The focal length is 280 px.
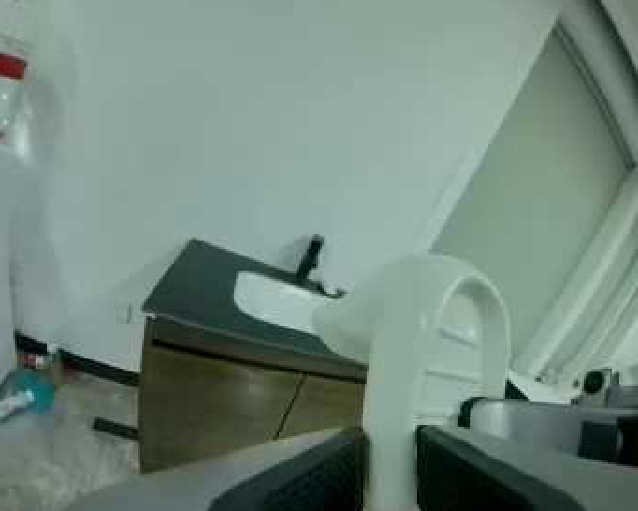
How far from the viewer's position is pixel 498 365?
0.114 m

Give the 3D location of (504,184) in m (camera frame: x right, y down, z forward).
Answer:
(0.972, -0.415, 1.303)

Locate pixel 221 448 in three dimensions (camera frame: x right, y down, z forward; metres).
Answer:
(-0.307, 0.542, 0.715)

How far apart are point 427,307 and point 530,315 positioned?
93.04 inches

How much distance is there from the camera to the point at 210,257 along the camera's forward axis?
89.9cm

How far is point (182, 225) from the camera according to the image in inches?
37.50

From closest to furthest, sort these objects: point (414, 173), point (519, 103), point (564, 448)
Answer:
1. point (564, 448)
2. point (414, 173)
3. point (519, 103)

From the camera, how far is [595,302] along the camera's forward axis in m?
1.947

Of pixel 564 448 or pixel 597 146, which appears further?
pixel 597 146

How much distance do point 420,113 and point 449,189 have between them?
33.5 cm

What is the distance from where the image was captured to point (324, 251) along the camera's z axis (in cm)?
108.0

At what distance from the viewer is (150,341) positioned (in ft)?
1.878

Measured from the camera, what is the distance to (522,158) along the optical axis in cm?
127.0

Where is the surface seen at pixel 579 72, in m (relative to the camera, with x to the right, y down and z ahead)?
(1.481, -1.209, 1.130)

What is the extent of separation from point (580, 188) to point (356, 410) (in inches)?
81.43

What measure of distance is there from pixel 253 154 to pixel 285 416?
2.625 ft

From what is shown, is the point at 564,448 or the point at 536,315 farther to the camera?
the point at 536,315

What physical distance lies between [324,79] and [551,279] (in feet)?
6.772

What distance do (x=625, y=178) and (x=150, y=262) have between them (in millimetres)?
3217

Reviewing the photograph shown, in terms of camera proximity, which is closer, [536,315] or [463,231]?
[463,231]

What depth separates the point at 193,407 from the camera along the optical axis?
0.646 m

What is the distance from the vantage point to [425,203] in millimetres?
1084

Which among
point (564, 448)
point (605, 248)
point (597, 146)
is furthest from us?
point (605, 248)
